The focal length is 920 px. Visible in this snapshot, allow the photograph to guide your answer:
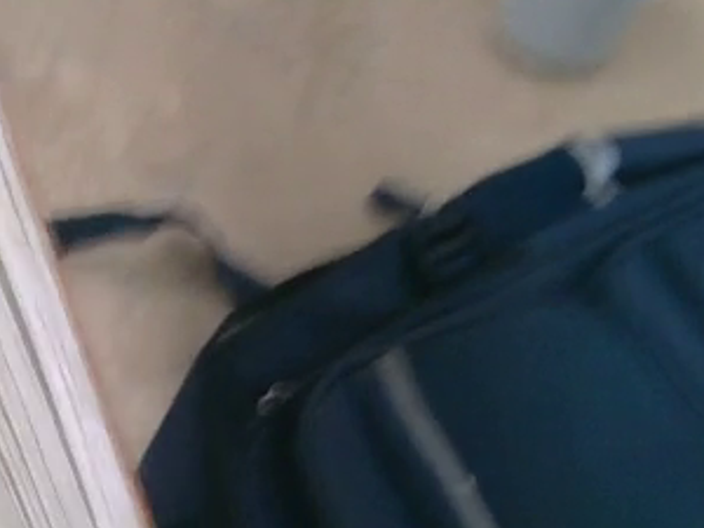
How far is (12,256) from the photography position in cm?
6.4

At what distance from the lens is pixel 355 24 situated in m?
0.56

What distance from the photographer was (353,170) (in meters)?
0.49

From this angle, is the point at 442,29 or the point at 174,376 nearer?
the point at 174,376

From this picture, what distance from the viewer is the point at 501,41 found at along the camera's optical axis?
58.1 centimetres

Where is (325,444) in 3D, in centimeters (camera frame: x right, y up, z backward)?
(-0.9, -6.3, -31.7)

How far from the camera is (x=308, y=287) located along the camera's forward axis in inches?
15.11

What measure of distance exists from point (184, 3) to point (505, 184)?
0.742 ft

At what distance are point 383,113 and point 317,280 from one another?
160mm

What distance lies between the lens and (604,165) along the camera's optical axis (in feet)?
1.52

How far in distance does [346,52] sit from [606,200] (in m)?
0.18

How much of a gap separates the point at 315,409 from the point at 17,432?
26.7 centimetres

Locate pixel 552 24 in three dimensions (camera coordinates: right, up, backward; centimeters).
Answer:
(10.6, 12.8, -54.2)

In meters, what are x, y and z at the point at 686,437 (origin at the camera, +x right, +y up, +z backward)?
(0.119, -0.064, -0.347)

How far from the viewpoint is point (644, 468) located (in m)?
0.33

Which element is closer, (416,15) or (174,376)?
(174,376)

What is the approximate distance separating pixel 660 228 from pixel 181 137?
231 millimetres

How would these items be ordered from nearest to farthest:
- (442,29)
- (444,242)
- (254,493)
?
(254,493) < (444,242) < (442,29)

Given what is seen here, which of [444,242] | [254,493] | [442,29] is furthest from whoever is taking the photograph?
[442,29]

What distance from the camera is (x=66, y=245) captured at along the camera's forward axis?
0.41m

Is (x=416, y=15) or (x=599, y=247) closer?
(x=599, y=247)

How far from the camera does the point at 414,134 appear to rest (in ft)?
1.69

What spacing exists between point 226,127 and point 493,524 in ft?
0.87
